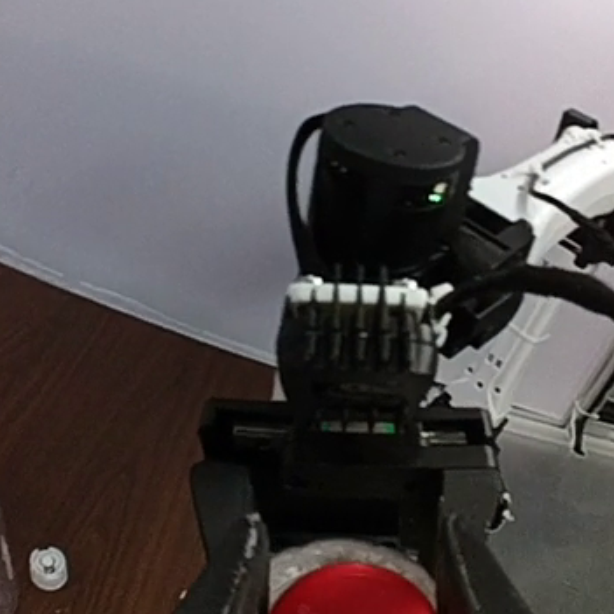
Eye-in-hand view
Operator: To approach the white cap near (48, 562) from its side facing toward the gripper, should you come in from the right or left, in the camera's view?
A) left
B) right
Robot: B
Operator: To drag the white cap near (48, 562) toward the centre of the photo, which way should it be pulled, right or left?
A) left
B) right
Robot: B
